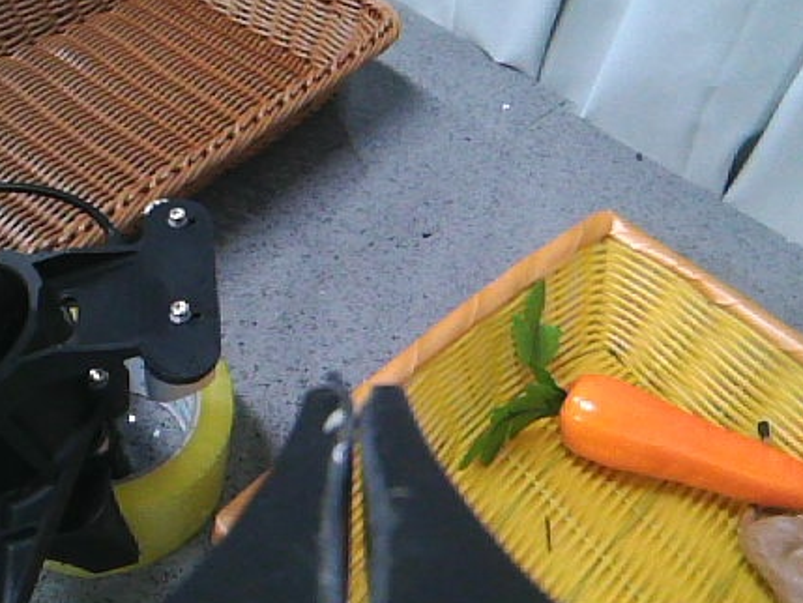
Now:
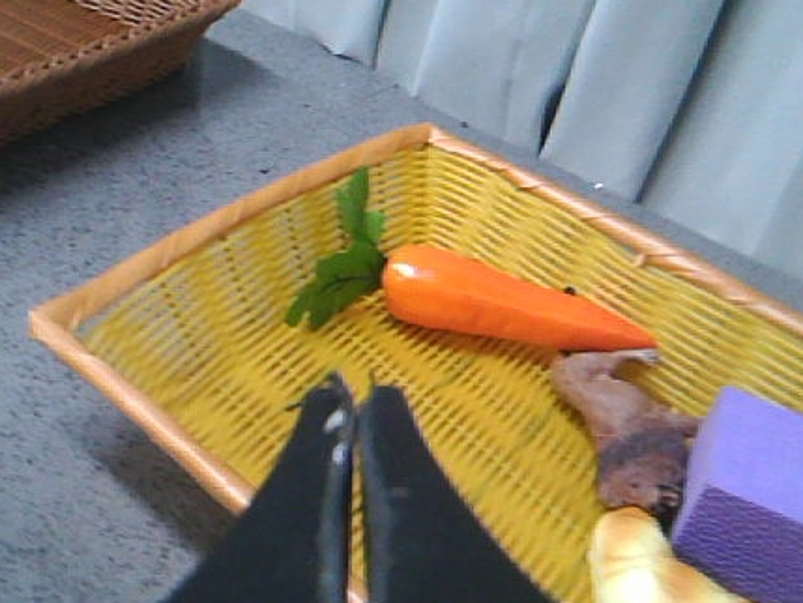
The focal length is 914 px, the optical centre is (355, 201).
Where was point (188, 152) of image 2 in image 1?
[348, 212]
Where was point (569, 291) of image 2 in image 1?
[764, 428]
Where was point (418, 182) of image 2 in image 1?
[596, 279]
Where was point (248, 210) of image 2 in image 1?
[424, 354]
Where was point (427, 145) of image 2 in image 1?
[608, 237]
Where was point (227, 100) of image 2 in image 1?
[385, 135]
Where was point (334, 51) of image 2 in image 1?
[495, 58]
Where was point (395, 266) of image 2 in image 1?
[575, 401]
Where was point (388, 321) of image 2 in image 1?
[562, 449]
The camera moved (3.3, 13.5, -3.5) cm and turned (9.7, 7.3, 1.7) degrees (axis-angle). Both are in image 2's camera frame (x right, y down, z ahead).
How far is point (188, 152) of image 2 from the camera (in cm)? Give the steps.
Same point in image 1: (348, 212)
Lens distortion: small
Corrected for the turn = (348, 212) rotated by (-9.7, -7.3, -1.7) degrees = (232, 372)
Disparity in y = 372 - 152 = 220 px
Pixels from centre = 372 - 201 = 171 px
Depth = (focal length * move down - pixels from centre * move ahead) / disparity = (914 * 13.5 - 171 * (-3.5)) / 220 = (12339 - (-598.5)) / 220 = 12937.5 / 220 = 58.8 cm
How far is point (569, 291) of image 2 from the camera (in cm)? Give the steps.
Same point in image 1: (764, 428)
Lens distortion: small
Corrected for the turn = (764, 428) rotated by (-9.7, -7.3, -1.7) degrees = (658, 575)
Disparity in y = 575 - 291 = 284 px
Pixels from centre = 575 - 201 = 374 px
Depth = (focal length * move down - pixels from centre * move ahead) / disparity = (914 * 13.5 - 374 * (-3.5)) / 284 = (12339 - (-1309)) / 284 = 13648 / 284 = 48.1 cm
